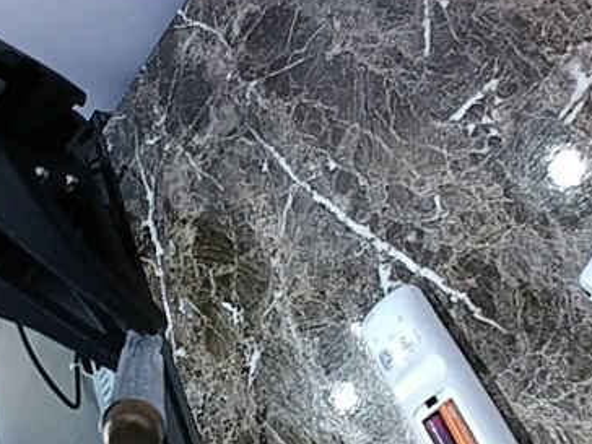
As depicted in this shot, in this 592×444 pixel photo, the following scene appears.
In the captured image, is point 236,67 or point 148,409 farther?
point 236,67

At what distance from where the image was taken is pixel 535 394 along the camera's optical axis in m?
0.255

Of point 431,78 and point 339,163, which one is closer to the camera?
point 431,78

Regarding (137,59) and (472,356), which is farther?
(137,59)

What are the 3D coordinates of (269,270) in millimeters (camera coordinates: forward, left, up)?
(411, 20, -36)

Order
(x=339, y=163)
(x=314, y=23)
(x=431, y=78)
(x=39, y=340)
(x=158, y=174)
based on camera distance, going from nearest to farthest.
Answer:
(x=431, y=78) < (x=339, y=163) < (x=314, y=23) < (x=158, y=174) < (x=39, y=340)

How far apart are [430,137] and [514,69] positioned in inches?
2.70

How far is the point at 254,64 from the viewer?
493mm

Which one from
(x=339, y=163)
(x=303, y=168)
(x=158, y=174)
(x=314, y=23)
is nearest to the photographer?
(x=339, y=163)

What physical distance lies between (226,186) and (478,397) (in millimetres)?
286

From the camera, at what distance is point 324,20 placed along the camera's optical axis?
0.440 meters

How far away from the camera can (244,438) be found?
1.253ft

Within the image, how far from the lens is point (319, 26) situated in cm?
44.3

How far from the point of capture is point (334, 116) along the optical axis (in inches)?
15.99

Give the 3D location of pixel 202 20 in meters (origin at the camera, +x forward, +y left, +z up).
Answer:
(0.586, 0.100, 0.224)

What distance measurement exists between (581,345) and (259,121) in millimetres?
314

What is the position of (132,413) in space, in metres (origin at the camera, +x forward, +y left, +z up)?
(0.107, 0.033, -0.040)

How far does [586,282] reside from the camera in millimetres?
249

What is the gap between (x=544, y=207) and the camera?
278 mm

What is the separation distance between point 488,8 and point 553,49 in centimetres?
5.8

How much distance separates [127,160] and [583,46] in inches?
19.48

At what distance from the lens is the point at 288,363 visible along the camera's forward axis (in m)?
0.373

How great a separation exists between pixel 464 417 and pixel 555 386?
4.8 cm
